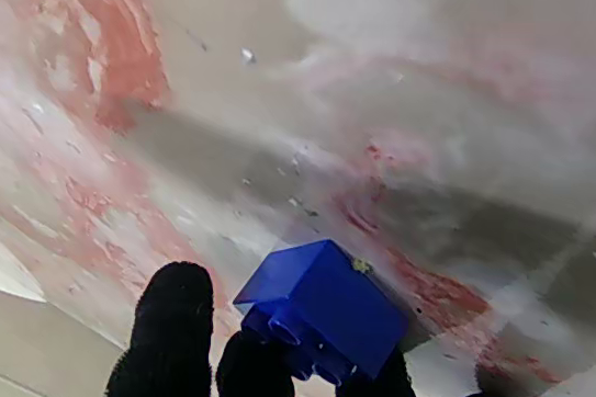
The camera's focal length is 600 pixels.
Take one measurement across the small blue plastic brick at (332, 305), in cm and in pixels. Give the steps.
Actual span ≈ 2.8 cm
Edge pixels: (291, 350), (365, 269)
Span in pixels = √((365 - 291)² + (350 - 269)²) = 110 px
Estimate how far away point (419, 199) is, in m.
0.12
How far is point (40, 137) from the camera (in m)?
0.21
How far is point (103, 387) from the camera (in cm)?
39.4
